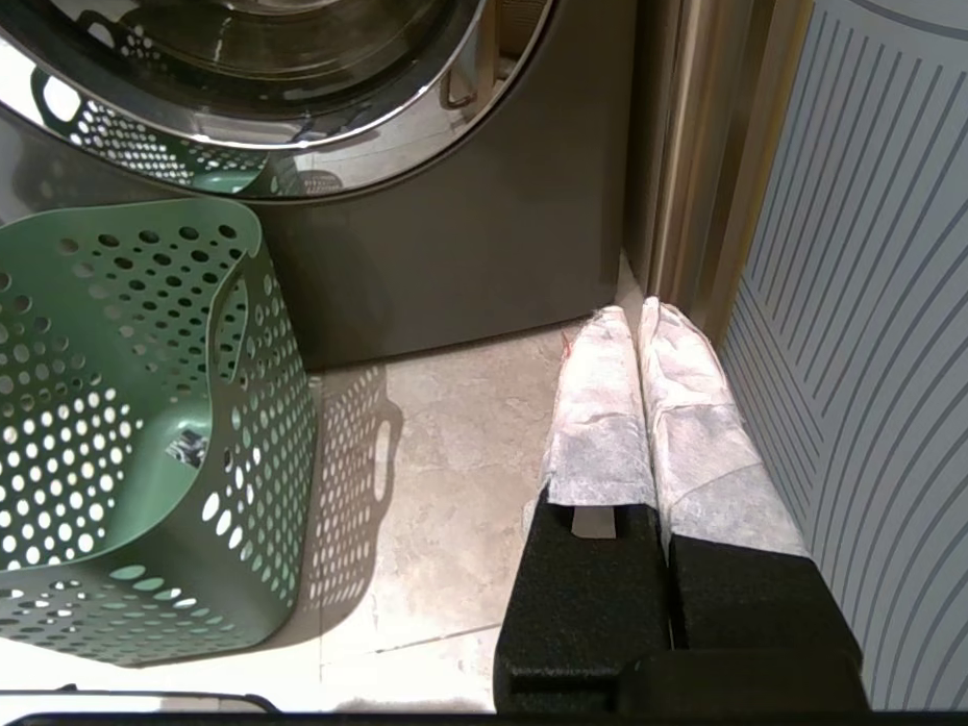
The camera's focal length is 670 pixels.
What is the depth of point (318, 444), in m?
0.83
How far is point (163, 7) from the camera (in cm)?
53.2
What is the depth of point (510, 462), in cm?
81.9
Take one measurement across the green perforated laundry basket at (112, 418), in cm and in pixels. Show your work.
Actual size ≈ 43.0 cm
Edge pixels: (112, 207), (112, 661)
Size in the image = 661 - 207 = 454 px
